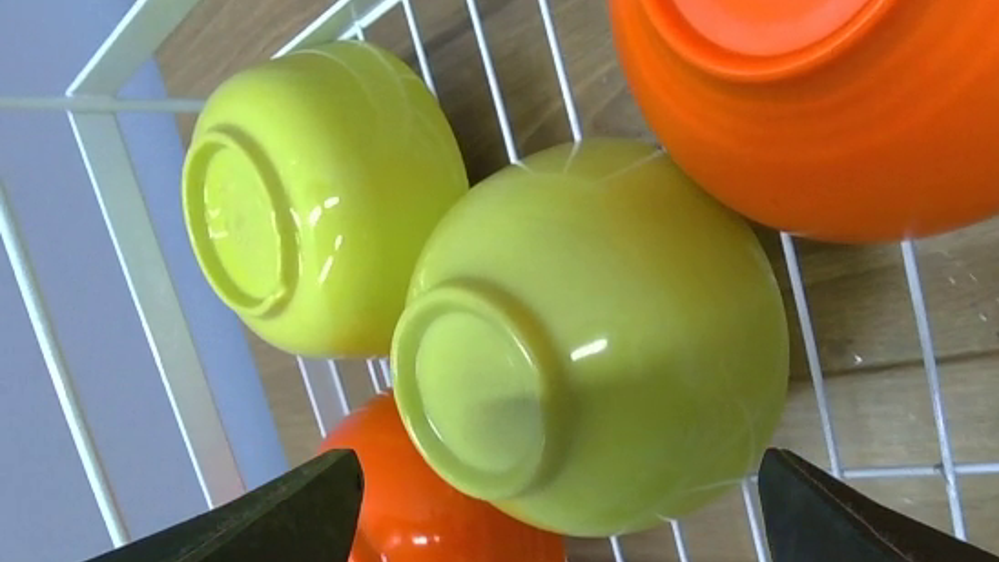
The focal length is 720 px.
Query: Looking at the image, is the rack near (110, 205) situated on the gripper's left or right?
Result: Should be left.
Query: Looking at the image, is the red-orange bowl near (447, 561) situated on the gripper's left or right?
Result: Should be left.
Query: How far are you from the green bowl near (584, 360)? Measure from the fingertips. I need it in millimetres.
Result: Something like 23 mm.
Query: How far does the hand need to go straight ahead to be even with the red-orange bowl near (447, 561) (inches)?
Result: Approx. 0.7 in.
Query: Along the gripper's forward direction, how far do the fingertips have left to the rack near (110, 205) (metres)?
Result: Around 0.124 m to go.
